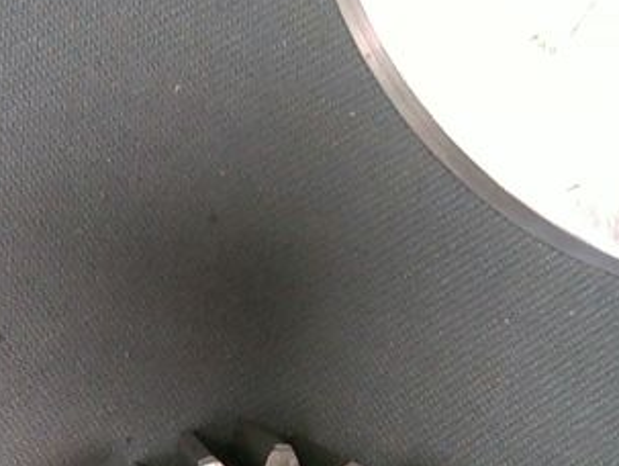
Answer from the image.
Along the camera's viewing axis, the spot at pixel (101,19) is 110 mm out.
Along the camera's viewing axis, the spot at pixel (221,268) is 109 mm out.
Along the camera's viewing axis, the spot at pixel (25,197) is 104 mm out.
